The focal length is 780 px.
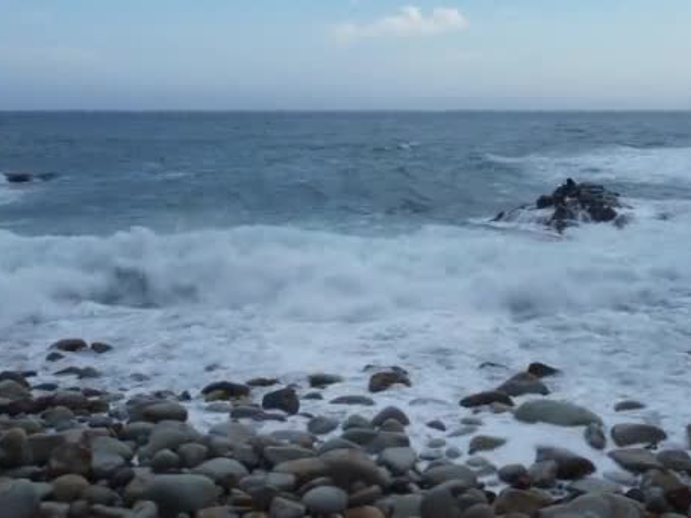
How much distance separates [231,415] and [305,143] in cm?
3692

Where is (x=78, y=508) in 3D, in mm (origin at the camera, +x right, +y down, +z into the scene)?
(-1205, 1124, 3566)

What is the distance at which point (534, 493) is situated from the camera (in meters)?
3.69

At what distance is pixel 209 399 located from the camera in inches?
207

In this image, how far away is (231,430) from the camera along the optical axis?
4538 millimetres

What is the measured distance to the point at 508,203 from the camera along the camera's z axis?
16.9 meters

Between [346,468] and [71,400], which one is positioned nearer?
[346,468]

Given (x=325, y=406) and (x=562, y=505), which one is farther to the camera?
(x=325, y=406)

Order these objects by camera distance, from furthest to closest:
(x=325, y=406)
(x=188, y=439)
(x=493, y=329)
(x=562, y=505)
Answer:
(x=493, y=329), (x=325, y=406), (x=188, y=439), (x=562, y=505)

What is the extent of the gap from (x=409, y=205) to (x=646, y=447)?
1248cm

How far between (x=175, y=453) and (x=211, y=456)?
0.62ft

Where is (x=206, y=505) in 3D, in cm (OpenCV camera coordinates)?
(-64, 114, 364)

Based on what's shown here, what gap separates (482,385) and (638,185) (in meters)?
15.5

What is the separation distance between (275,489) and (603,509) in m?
1.52

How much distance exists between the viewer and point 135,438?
4427mm

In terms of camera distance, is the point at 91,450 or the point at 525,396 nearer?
the point at 91,450

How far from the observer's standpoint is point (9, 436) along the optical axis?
13.3 ft

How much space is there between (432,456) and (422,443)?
0.22 metres

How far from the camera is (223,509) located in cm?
357

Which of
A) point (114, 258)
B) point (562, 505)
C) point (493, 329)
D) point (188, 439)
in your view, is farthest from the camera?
point (114, 258)

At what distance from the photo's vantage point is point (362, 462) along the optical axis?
3904 millimetres

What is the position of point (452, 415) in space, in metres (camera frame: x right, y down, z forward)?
(0.67, 0.99, 4.90)

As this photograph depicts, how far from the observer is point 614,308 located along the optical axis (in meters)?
7.59
